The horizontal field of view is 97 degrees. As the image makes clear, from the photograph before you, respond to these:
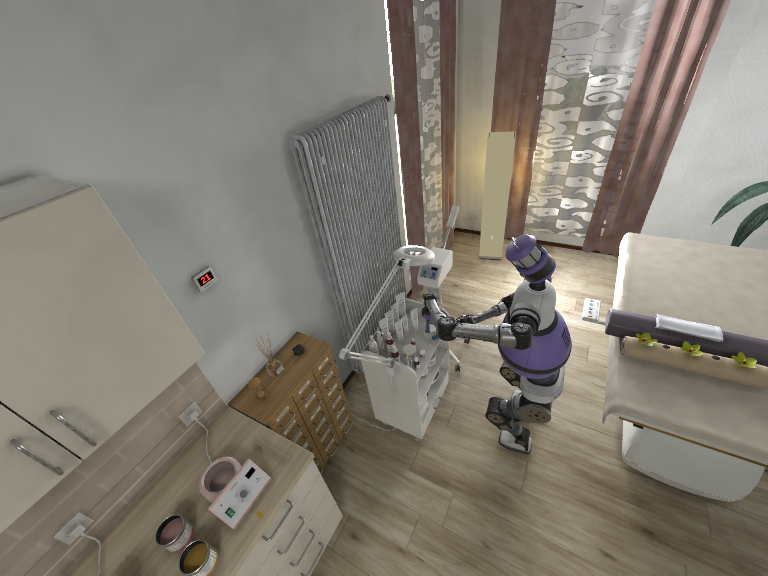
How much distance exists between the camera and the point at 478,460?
2186mm

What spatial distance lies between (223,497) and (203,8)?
177.0cm

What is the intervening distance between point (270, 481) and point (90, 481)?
0.623 metres

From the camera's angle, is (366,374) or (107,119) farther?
(366,374)

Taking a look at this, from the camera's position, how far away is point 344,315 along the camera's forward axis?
231.8cm

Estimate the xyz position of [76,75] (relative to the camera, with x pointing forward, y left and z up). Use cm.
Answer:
(96.6, 86.6, 59.8)

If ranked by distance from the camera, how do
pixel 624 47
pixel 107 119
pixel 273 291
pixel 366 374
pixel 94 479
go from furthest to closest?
pixel 624 47
pixel 366 374
pixel 273 291
pixel 94 479
pixel 107 119

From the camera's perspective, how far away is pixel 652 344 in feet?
5.655

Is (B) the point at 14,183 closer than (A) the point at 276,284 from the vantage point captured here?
Yes

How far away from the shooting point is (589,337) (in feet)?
9.313

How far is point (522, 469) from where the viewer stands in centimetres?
211.4

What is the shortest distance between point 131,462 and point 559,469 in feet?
7.321

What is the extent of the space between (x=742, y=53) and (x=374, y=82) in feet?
8.537

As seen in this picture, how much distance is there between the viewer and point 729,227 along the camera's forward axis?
3025 mm

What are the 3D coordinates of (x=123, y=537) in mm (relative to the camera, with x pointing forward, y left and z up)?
(1296, 984, -943)

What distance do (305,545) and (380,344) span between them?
1.046 meters

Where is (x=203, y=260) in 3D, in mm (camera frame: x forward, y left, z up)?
(1432, 753, 115)

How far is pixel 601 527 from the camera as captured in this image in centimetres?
184.4

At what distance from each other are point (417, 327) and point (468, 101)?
8.331ft

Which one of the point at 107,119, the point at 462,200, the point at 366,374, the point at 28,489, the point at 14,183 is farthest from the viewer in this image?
the point at 462,200

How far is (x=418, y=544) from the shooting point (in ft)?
6.172

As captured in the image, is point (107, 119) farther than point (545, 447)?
No

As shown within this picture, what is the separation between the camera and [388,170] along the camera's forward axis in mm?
2325
